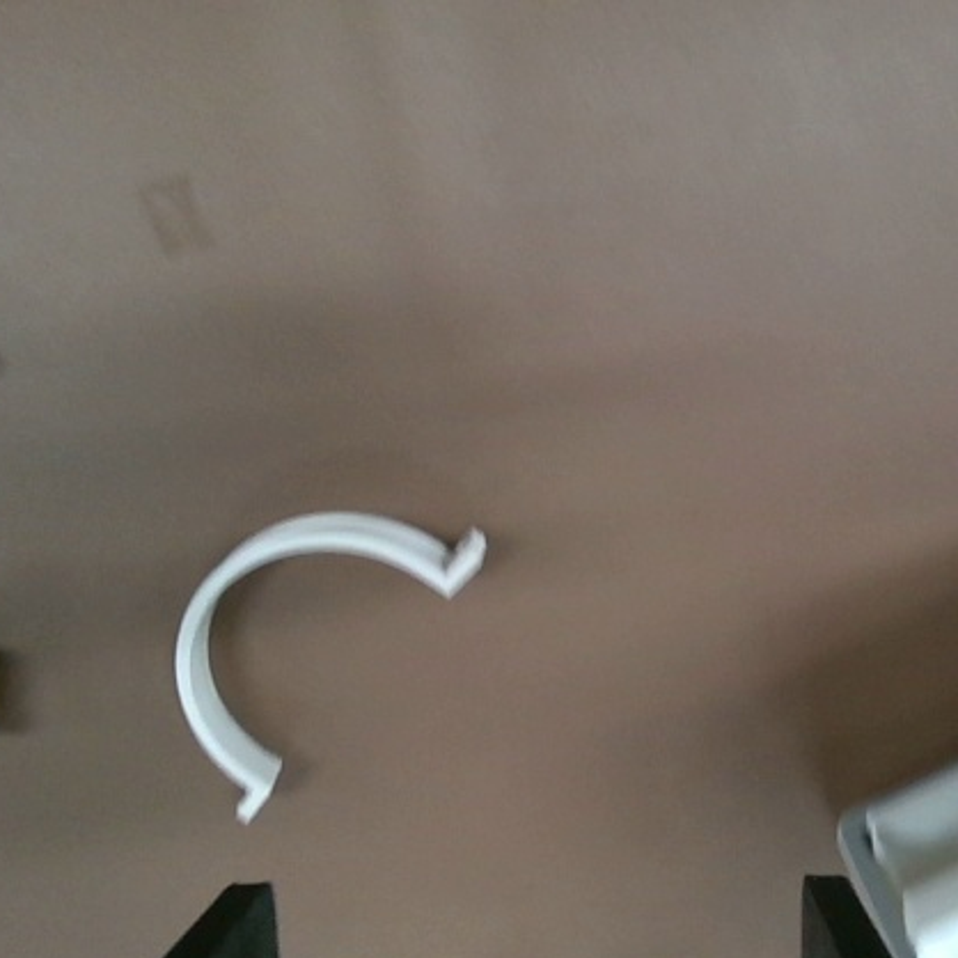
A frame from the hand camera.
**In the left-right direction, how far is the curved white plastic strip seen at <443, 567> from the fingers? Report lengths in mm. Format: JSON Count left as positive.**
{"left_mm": 66}

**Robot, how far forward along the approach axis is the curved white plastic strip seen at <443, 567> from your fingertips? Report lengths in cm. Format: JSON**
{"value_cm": 26.6}

